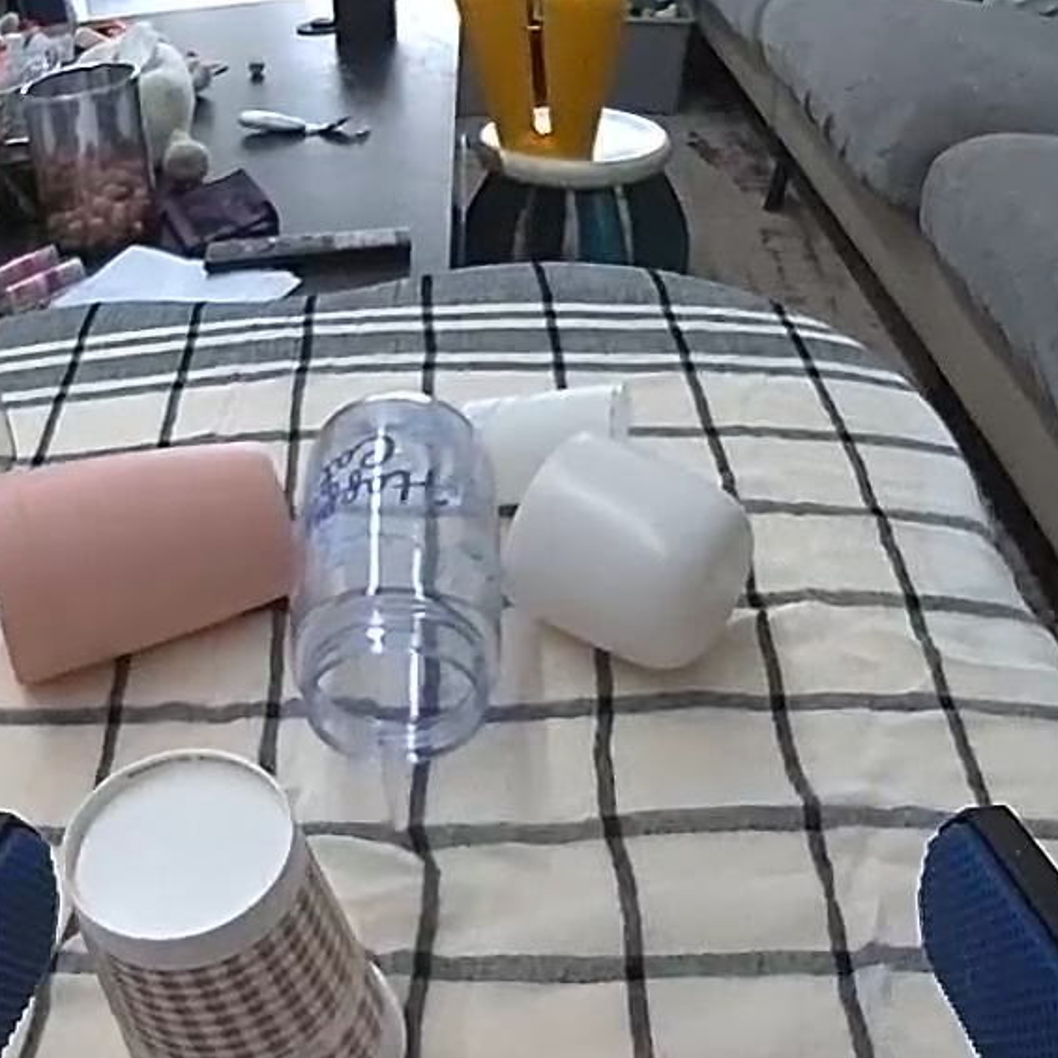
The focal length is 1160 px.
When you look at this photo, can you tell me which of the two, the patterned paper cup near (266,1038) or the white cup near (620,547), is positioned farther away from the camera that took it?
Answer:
the white cup
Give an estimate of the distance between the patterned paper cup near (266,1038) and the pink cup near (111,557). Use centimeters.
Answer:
18.6 cm
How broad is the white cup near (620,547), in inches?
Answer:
3.1 in
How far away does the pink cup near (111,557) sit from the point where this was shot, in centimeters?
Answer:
36.8 cm
